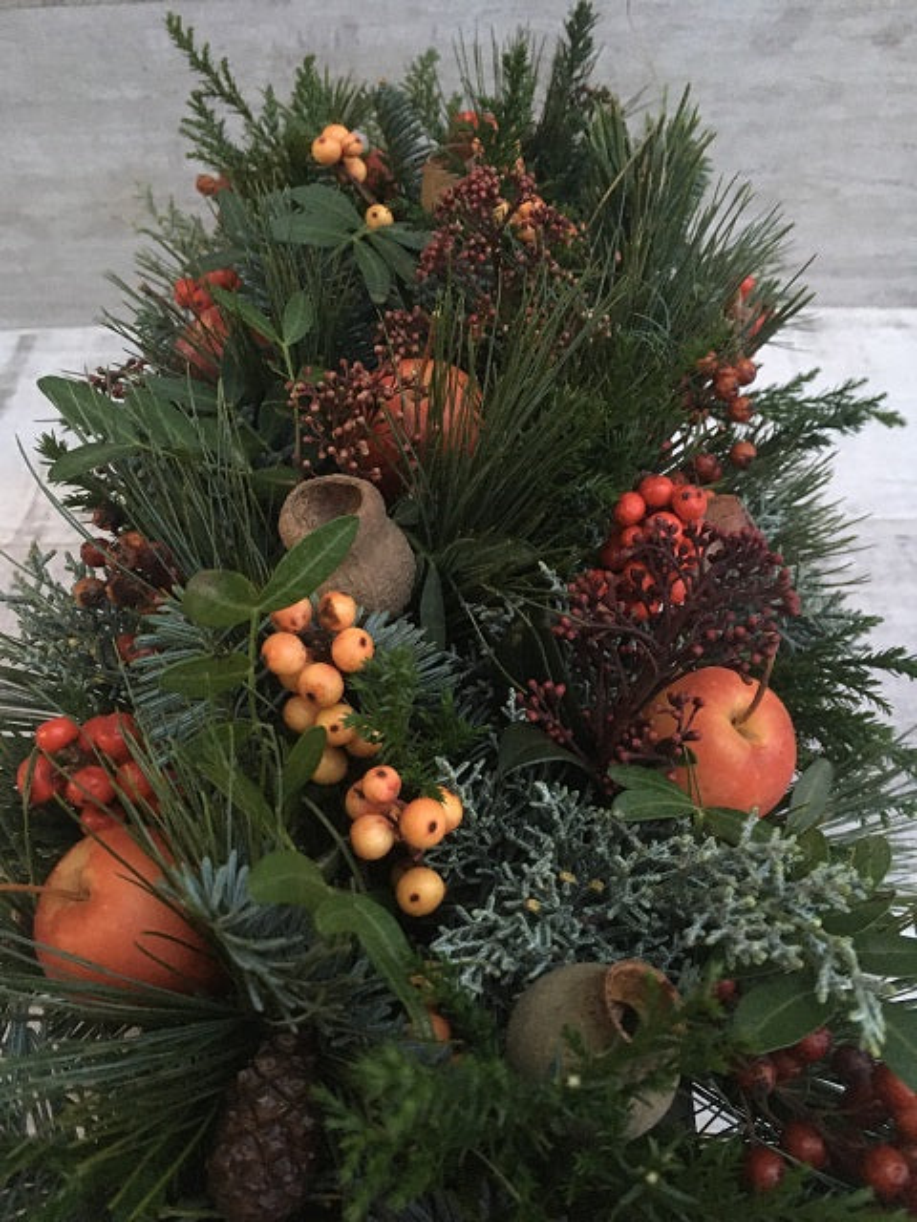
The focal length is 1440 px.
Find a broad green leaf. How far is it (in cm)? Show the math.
Pixel: (377, 946)
Edges: (335, 892), (430, 1033)
Size in the image = sqrt((430 - 335)^2 + (1033 - 892)^2) = 170 px
Real size: about 3.5 cm
Depth = focal length * real size / size in the image = 1440 * 3.5 / 170 = 29.6 cm
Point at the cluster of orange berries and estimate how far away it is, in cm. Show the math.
Pixel: (321, 674)
Edges: (306, 598), (337, 781)
Size in the image = sqrt((337 - 306)^2 + (781 - 598)^2) = 186 px
Real size: about 4.6 cm
Depth = focal length * real size / size in the image = 1440 * 4.6 / 186 = 35.6 cm
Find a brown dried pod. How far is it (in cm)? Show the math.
Pixel: (593, 1026)
Edges: (522, 995), (677, 1075)
Size in the image = sqrt((677 - 522)^2 + (1075 - 995)^2) = 174 px
Real size: about 3.9 cm
Depth = focal length * real size / size in the image = 1440 * 3.9 / 174 = 32.3 cm
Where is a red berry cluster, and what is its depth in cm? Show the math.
Pixel: (86, 768)
Edges: (25, 758), (148, 779)
Size in the image = sqrt((148 - 25)^2 + (779 - 758)^2) = 125 px
Real size: about 3.2 cm
Depth = focal length * real size / size in the image = 1440 * 3.2 / 125 = 36.9 cm
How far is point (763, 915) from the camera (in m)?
0.33
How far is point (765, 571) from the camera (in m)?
0.37
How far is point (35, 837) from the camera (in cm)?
38.9
